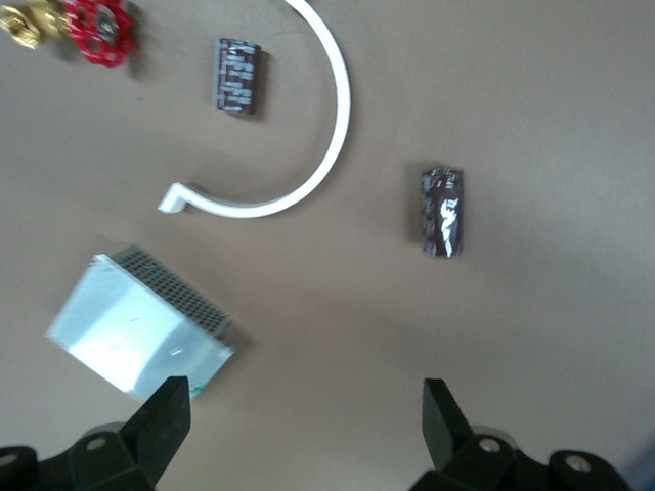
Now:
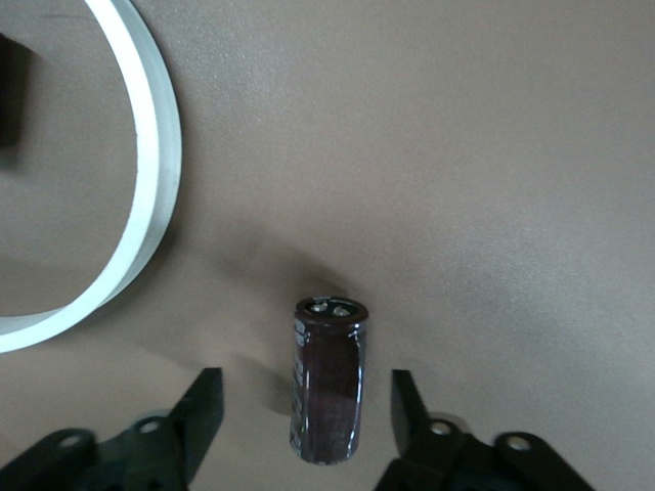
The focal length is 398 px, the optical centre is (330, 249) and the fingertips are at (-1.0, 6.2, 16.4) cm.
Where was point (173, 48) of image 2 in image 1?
[342, 37]
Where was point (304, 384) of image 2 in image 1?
[431, 211]
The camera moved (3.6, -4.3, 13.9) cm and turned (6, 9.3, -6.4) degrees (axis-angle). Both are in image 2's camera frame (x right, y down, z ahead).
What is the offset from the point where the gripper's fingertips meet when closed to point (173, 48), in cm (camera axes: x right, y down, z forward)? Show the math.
Match in image 1: (342, 37)
Lens distortion: small
Without the rotation = (342, 37) rotated by (-6, -9.3, 6.4) degrees = (299, 86)
Parallax in x = 299 − 173 = 126 px
Pixels from centre = 299 − 330 = -31 px
Depth = (focal length × move right − pixels from centre × move ahead) / parallax = (398 × 3.6 − (-31) × 13.9) / 126 = (1432.8 − (-430.9)) / 126 = 1863.7 / 126 = 14.8 cm
Right of the camera = (x − centre x) × depth / focal length = (173 − 330) × 14.8 / 398 = -5.8 cm
Down from the camera = (y − centre y) × depth / focal length = (48 − 249) × 14.8 / 398 = -7.5 cm
Offset = (right, down, depth) − fingertips = (-5.8, -7.5, 14.8) − (-1.0, 6.2, 16.4) = (-4.8, -13.7, -1.6) cm
Would the fingertips close on that exact spot? no
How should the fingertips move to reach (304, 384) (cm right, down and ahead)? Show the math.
Match in image 1: (431, 211)
Lens distortion: small
Without the rotation = (431, 211) rotated by (-6, -9.3, 6.4) degrees = (365, 261)
Parallax in y = 261 − 384 = -123 px
Pixels from centre = 261 − 249 = 12 px
Depth = (focal length × move down − pixels from centre × move ahead) / parallax = (398 × (-4.3) − 12 × 13.9) / (-123) = (-1711.4 − 166.8) / (-123) = -1878.2 / (-123) = 15.3 cm
Right of the camera = (x − centre x) × depth / focal length = (304 − 330) × 15.3 / 398 = -1.0 cm
Down from the camera = (y − centre y) × depth / focal length = (384 − 249) × 15.3 / 398 = 5.2 cm
Offset = (right, down, depth) − fingertips = (-1.0, 5.2, 15.3) − (-1.0, 6.2, 16.4) = (0.0, -1.0, -1.1) cm
Would the fingertips close on that exact spot? maybe
